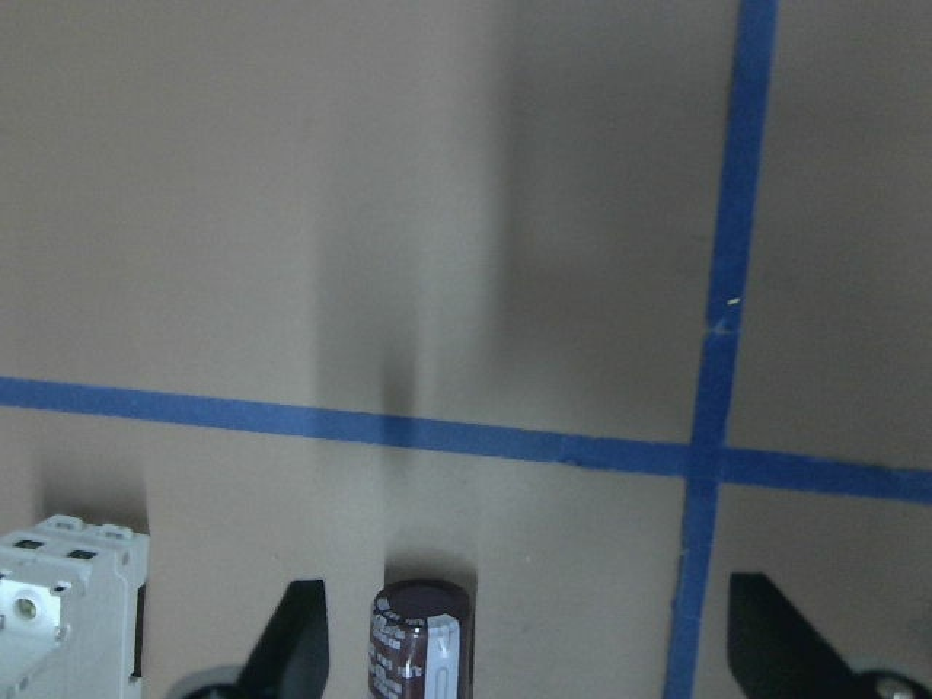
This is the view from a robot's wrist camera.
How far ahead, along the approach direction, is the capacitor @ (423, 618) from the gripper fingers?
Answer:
2.6 cm
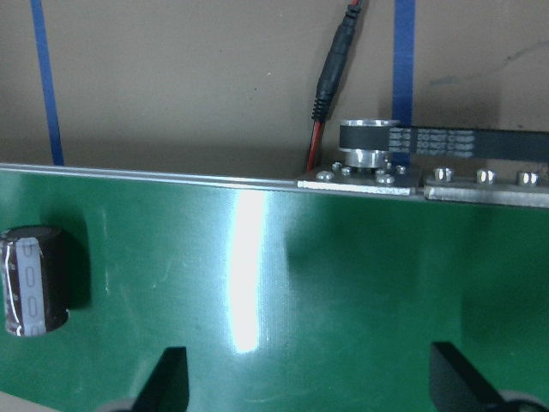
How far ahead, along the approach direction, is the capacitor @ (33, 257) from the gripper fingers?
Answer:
4.2 cm
